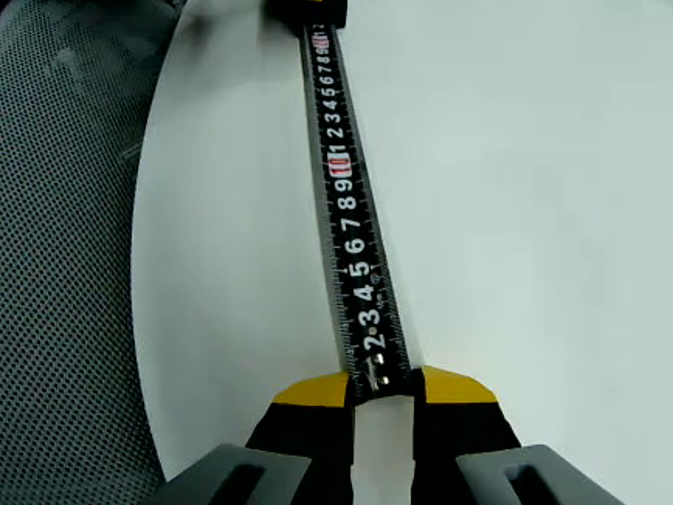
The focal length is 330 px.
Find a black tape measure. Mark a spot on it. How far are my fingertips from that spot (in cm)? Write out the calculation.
Where the fingertips would meet: pixel (394, 358), depth ≈ 12.5 cm
Black tape measure: pixel (362, 298), depth ≈ 11.6 cm
Ahead = object depth - fingertip depth = 11.6 - 12.5 = -0.9 cm
Right of the fingertips ≈ -1.2 cm
Down from the fingertips ≈ -2.9 cm
Straight-line distance = √(ahead² + right² + down²) = √((-0.9)² + (-1.2)² + (-2.9)²) = 3.3 cm
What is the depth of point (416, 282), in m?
0.136
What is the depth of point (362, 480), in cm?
10.4
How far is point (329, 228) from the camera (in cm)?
13.2
